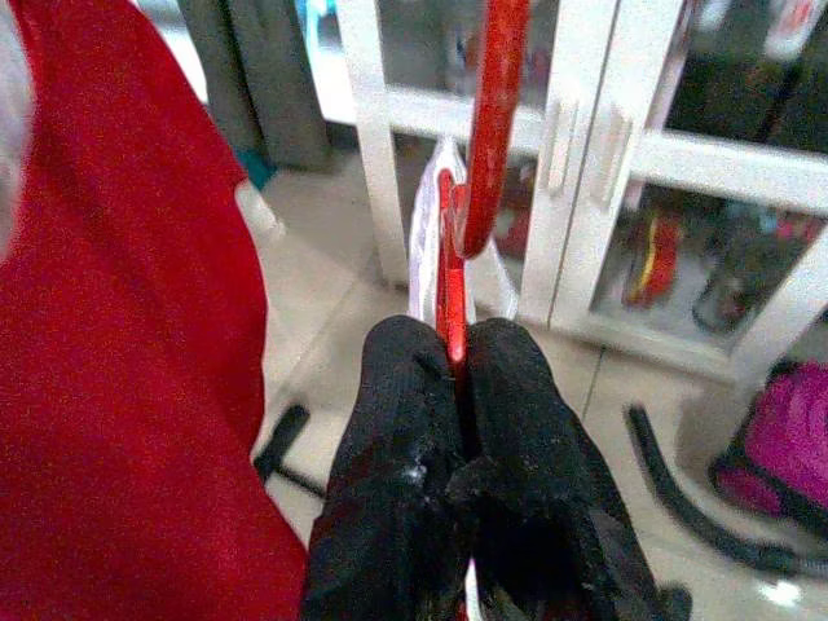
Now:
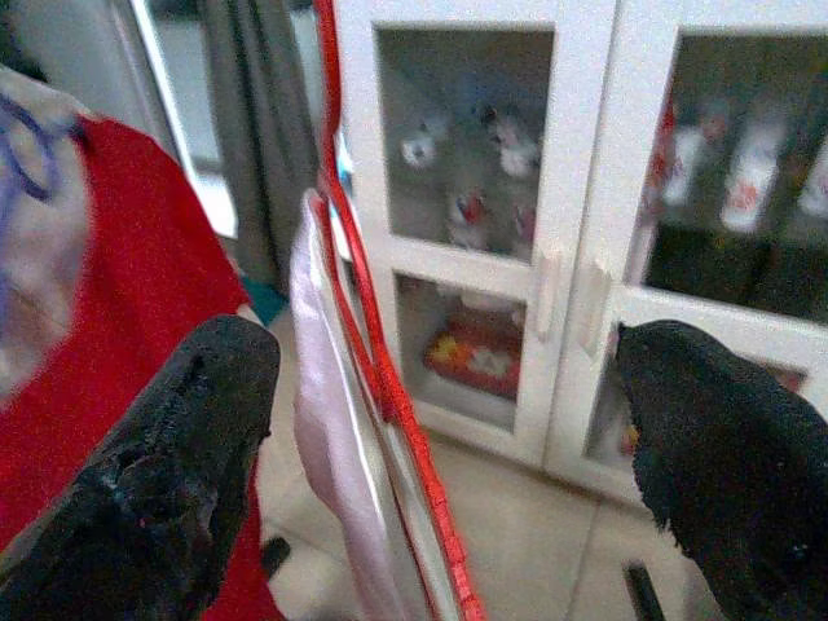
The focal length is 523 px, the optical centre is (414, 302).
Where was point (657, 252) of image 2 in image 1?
[683, 91]
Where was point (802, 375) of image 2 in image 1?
[822, 220]
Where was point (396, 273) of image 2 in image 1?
[394, 132]
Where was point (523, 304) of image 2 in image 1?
[532, 158]
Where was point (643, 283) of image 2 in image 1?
[665, 127]
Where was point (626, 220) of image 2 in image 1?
[654, 58]
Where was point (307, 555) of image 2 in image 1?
[326, 416]
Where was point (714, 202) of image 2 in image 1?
[757, 25]
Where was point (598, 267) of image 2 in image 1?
[618, 112]
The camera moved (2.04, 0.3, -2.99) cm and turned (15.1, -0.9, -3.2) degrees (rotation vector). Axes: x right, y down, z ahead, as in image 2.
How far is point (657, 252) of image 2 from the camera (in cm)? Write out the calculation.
In image 1: (683, 91)
Lens distortion: small
With the camera's turn undone = (683, 91) rotated by (-15.1, 0.9, 3.2) degrees = (683, 252)
Disparity in x = 683 - 657 = 26 px
Pixels from centre = 683 - 414 = 269 px
Depth = (focal length · move right - pixels from centre · move ahead) / disparity = (523 · 2.04 - 269 · (-2.99)) / 26 = (1066.92 - (-804.31)) / 26 = 1871.23 / 26 = 72.0 cm
